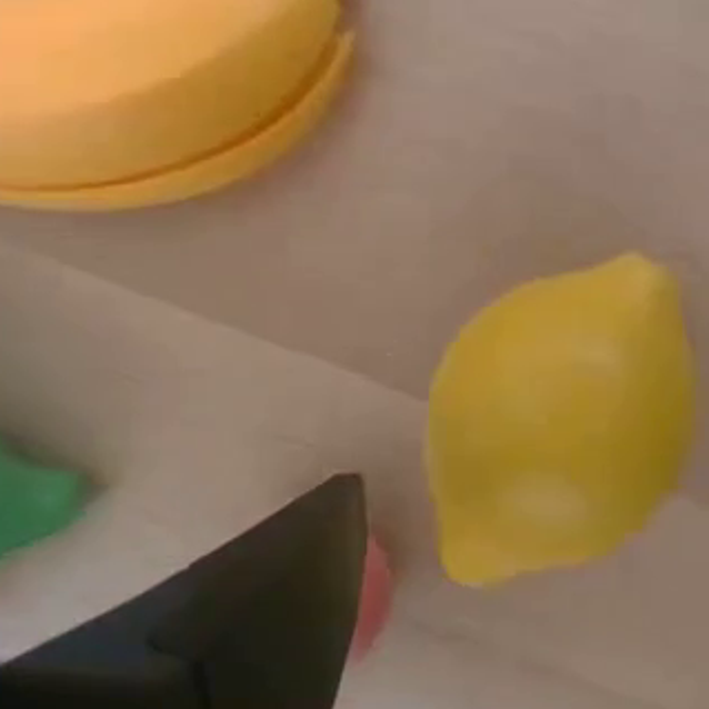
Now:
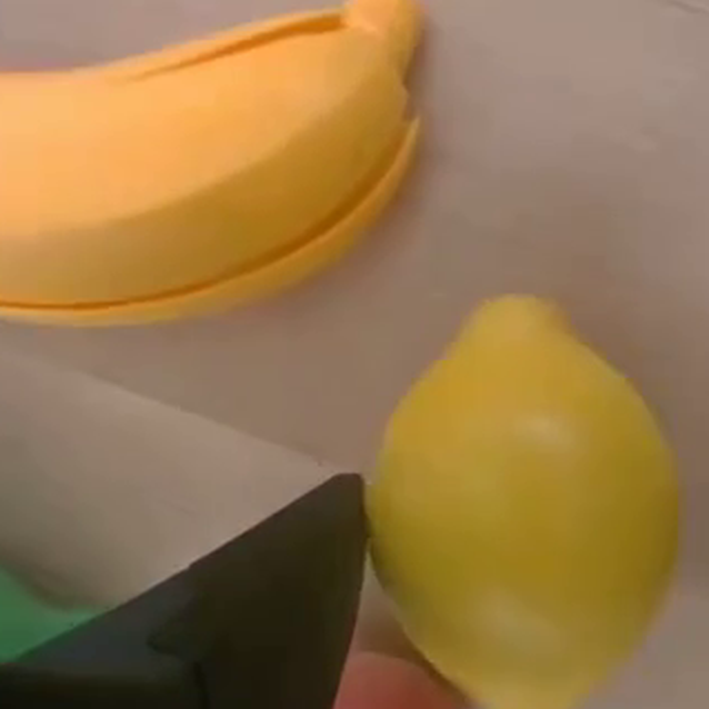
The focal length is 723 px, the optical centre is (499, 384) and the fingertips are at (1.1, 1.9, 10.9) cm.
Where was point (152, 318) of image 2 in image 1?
[112, 205]
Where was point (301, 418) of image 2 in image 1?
[265, 310]
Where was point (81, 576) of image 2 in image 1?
[59, 444]
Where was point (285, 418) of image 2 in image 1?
[250, 309]
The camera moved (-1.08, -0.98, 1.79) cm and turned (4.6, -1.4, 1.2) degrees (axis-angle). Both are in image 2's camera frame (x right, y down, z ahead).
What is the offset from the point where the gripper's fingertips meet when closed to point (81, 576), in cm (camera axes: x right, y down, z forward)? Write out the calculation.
Same point in image 1: (59, 444)
Lens distortion: small
With the camera's turn undone = (59, 444) rotated by (-4.6, 1.4, -1.2) degrees = (80, 511)
Disparity in y = 511 - 576 = -65 px
Pixels from centre = 511 - 384 = 127 px
Depth = (focal length × move down - pixels from centre × move ahead) / disparity = (723 × (-0.98) - 127 × 1.79) / (-65) = (-708.54 - 227.33) / (-65) = -935.87 / (-65) = 14.4 cm
Right of the camera = (x - centre x) × depth / focal length = (81 - 499) × 14.4 / 723 = -8.3 cm
Down from the camera = (y - centre y) × depth / focal length = (576 - 384) × 14.4 / 723 = 3.8 cm
Offset = (right, down, depth) - fingertips = (-8.3, 3.8, 14.4) - (1.1, 1.9, 10.9) = (-9.4, 1.9, 3.5) cm
Is that point where the fingertips would close? no
